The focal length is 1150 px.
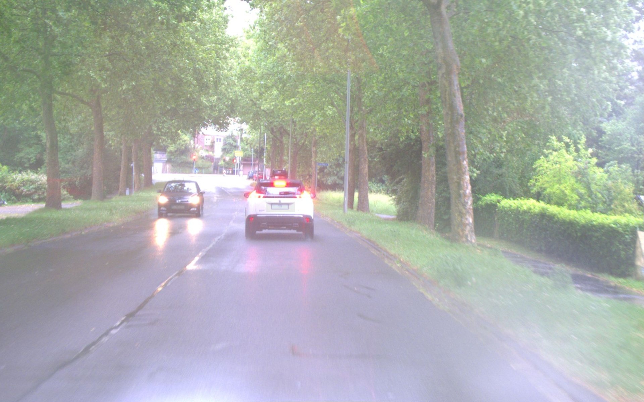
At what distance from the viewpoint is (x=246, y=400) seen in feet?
26.0

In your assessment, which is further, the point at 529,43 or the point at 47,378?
the point at 529,43

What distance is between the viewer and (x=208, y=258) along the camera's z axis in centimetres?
2043

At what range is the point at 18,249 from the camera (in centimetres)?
2253

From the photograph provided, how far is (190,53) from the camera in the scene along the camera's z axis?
4832cm

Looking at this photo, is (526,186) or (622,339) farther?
(526,186)

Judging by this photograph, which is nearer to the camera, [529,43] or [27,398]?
[27,398]

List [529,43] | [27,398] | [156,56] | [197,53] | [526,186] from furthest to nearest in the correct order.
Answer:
[526,186], [197,53], [156,56], [529,43], [27,398]

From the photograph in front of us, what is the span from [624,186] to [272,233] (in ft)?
69.5

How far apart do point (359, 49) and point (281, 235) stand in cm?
1872

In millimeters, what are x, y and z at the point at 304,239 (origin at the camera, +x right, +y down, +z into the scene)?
(-361, 1000, 27392)

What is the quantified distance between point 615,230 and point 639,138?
30840 mm

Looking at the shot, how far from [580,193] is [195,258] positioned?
33483 millimetres

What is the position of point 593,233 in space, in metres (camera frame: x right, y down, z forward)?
(9.23, 1.25, 38.81)

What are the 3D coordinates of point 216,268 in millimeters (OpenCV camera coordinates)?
(-1663, 1146, 18426)

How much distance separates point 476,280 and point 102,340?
6325 millimetres

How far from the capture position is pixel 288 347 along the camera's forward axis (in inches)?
407

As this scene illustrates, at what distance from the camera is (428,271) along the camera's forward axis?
60.1ft

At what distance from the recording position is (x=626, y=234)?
3557 cm

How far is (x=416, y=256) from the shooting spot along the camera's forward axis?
21.2m

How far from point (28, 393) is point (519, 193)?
55344mm

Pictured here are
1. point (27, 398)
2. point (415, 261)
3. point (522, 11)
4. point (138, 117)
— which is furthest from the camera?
point (138, 117)

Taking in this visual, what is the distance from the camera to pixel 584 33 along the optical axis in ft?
87.3
